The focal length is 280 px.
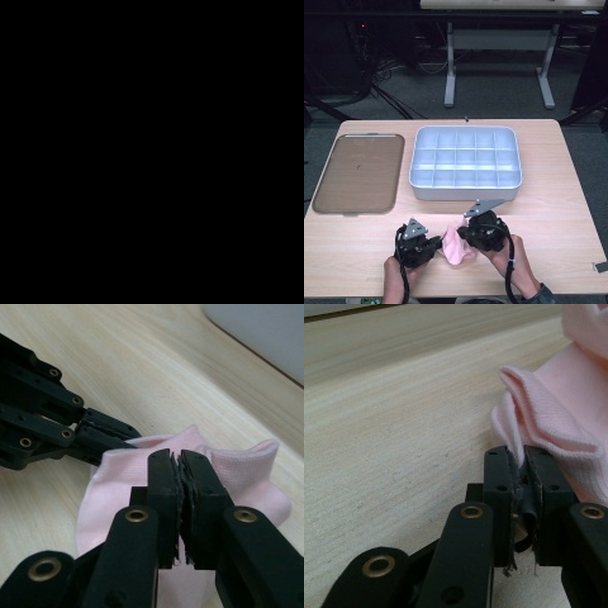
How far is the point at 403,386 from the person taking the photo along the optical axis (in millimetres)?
135

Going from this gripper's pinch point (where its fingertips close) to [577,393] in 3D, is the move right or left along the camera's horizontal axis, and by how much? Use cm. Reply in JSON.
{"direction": "right", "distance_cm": 2.9}

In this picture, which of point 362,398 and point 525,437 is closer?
point 525,437

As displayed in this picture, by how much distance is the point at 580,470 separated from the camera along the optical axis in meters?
0.08

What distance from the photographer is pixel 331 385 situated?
0.426ft

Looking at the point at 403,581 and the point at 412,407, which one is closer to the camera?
the point at 403,581

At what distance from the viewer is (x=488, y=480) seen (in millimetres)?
74

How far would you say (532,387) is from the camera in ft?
0.30

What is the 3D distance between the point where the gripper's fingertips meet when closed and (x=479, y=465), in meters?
0.02

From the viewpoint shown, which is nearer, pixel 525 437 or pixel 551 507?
pixel 551 507

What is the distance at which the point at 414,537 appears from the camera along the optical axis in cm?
9.9

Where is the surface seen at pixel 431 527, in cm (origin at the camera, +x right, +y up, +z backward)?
(-0.9, -2.6, -10.2)

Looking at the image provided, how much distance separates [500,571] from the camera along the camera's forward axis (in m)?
0.09

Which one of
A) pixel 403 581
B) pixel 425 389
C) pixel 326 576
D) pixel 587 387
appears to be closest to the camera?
pixel 403 581

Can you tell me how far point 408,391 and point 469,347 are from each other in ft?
0.16

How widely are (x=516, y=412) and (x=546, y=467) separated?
0.03 metres

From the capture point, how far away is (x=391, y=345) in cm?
14.9

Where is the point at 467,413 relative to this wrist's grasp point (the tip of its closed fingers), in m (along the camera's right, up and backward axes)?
(-0.019, 0.027, -0.022)

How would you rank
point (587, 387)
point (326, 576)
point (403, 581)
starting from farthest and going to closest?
point (587, 387) > point (326, 576) > point (403, 581)

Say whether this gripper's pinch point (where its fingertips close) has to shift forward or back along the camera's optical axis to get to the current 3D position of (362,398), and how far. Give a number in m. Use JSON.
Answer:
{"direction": "forward", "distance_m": 0.018}

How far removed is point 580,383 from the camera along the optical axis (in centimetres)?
11.6

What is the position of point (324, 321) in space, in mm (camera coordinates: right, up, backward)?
(-68, 70, -151)

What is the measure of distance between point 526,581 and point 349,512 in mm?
65

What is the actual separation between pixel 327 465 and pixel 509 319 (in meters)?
0.14

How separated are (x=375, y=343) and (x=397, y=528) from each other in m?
0.10

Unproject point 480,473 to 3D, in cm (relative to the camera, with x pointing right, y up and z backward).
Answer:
(1.1, -0.7, -11.6)
